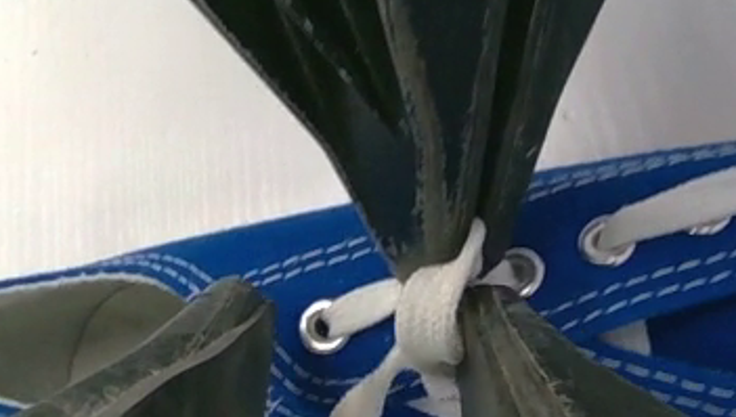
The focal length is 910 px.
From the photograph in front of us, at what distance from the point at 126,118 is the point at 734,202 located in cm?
18.8

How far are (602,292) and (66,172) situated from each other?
0.190 metres

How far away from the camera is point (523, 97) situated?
12.2cm

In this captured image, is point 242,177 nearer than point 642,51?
No

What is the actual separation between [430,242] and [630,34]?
0.102m

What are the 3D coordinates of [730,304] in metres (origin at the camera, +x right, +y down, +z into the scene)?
(0.059, 0.016, 0.146)

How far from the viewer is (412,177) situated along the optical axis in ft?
0.437

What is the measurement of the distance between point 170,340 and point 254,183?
0.435 ft

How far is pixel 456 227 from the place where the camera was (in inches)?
5.24

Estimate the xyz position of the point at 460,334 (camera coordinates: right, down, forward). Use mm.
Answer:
(14, 19, 137)

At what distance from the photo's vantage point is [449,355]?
13.9cm

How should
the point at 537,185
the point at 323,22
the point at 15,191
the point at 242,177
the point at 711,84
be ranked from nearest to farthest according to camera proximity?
the point at 323,22 → the point at 537,185 → the point at 711,84 → the point at 242,177 → the point at 15,191

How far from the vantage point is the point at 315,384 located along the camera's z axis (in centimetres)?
17.2

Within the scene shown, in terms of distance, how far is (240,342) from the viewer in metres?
0.123

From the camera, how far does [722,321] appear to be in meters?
0.147

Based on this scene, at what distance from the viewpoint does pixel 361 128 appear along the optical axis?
0.139 m

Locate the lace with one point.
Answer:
[430, 304]

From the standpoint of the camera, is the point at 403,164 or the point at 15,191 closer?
the point at 403,164
